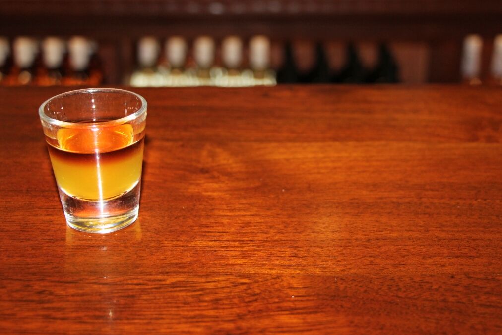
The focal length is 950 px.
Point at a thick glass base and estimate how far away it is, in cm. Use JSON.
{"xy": [101, 212], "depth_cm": 42.1}
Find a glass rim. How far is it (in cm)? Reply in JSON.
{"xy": [90, 123], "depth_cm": 41.3}
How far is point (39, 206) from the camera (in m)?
0.443
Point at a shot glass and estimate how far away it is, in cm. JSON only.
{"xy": [96, 156], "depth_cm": 41.4}
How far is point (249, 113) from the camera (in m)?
0.561
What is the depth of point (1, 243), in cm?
41.1
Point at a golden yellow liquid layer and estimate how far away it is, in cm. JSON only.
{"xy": [96, 162], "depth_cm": 41.5}
